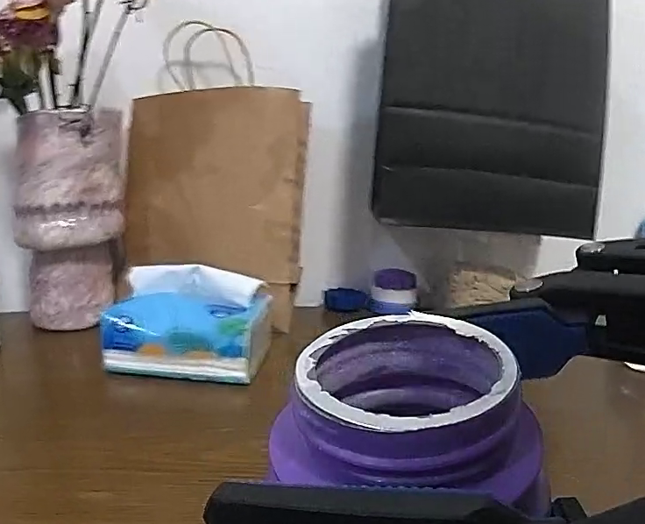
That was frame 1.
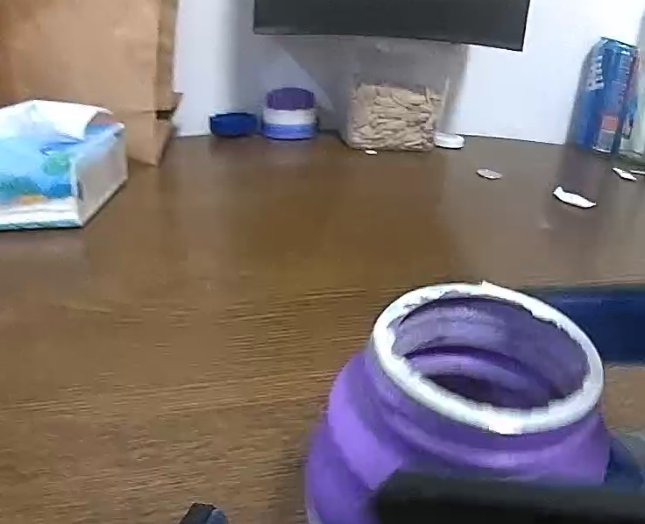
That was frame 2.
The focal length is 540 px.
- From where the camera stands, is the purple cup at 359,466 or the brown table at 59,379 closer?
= purple cup
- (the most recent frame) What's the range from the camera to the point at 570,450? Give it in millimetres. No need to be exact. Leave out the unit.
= 77
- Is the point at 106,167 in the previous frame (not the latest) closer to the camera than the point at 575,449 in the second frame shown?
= Nope
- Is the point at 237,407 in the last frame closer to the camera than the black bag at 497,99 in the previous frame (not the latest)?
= Yep
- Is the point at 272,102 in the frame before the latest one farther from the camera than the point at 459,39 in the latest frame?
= Yep
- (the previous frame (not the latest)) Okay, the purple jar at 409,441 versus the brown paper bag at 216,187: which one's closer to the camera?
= purple jar
